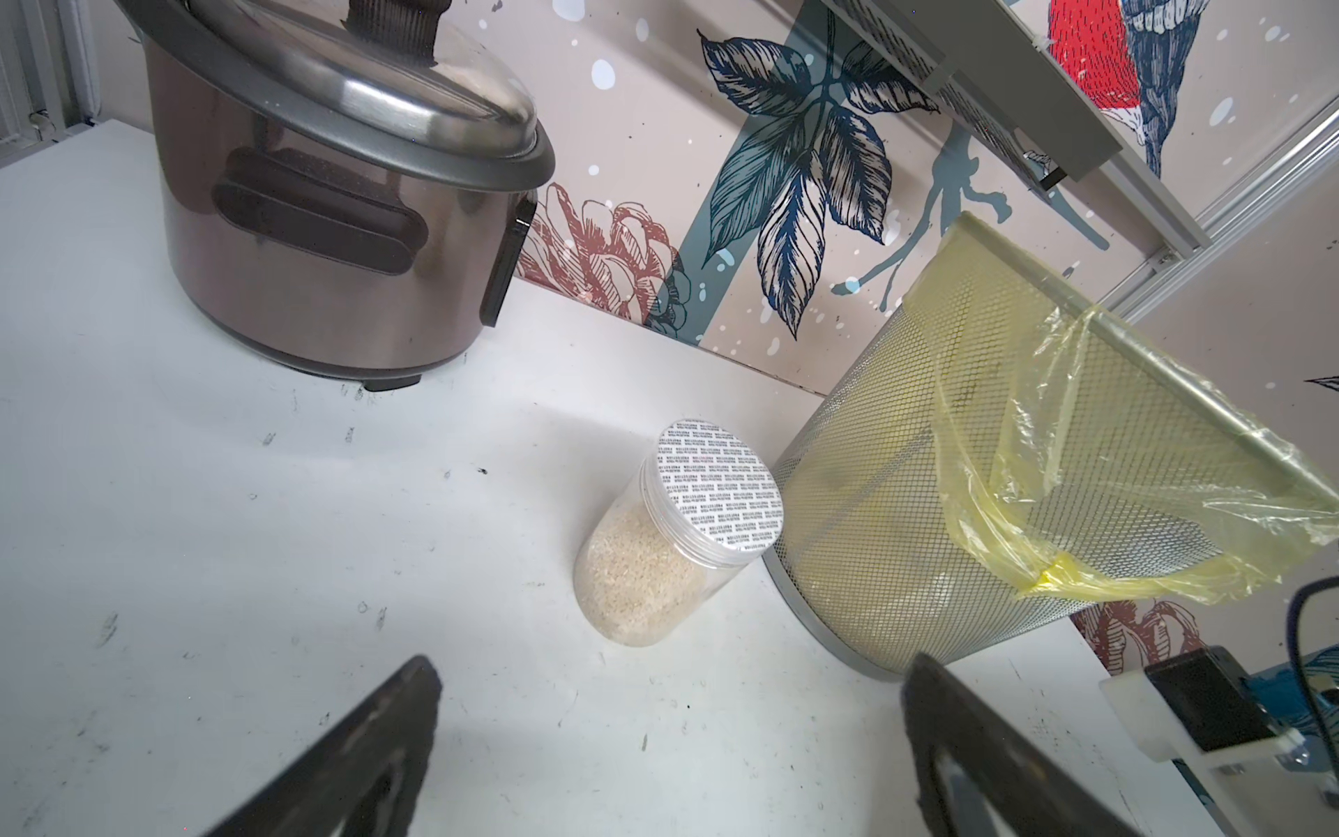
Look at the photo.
### Suppose a bug flipped the camera feed horizontally. Would the rice-filled jar then show up to the left or right of the steel rice cooker?
[A] left
[B] right
[A]

### Reading across the image the way English is read, which one comes earlier, the rice-filled jar or the steel rice cooker?
[A] the steel rice cooker
[B] the rice-filled jar
[A]

### If your eyes travel down the frame, which of the steel rice cooker or the rice-filled jar is the final one they meet?
[A] the rice-filled jar
[B] the steel rice cooker
[A]

